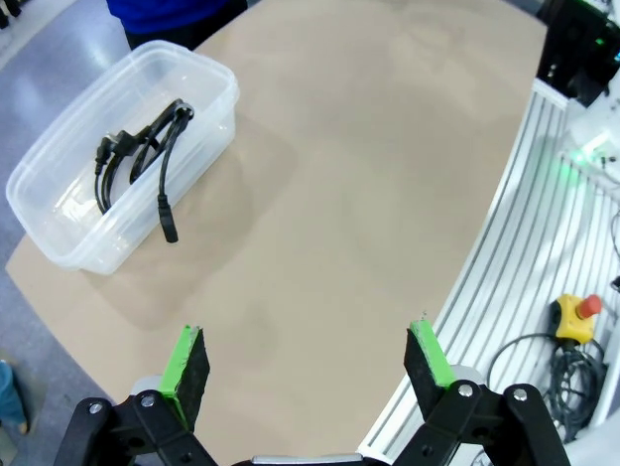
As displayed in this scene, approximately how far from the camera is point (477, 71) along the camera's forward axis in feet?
1.98

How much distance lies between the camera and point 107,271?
1.403 feet

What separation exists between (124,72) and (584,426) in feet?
3.33

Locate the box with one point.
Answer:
[171, 188]

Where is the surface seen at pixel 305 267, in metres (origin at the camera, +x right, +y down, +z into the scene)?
(-0.006, 0.044, 0.458)

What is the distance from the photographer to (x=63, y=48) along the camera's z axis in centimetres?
203.4

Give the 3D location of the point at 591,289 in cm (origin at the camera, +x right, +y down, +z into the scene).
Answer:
(60.3, 11.8, 59.4)

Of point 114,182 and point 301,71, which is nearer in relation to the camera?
point 114,182

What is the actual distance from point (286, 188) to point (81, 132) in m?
0.33

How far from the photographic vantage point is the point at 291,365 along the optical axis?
1.353 feet

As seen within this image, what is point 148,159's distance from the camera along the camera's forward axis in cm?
50.9

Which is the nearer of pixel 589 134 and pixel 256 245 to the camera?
pixel 256 245

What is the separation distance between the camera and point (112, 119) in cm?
49.2

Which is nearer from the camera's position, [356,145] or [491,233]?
[356,145]

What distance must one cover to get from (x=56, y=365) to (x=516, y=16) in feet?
6.76

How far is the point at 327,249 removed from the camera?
1.533 ft

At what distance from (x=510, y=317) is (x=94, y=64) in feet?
8.49

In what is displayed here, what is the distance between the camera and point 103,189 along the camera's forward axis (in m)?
0.46
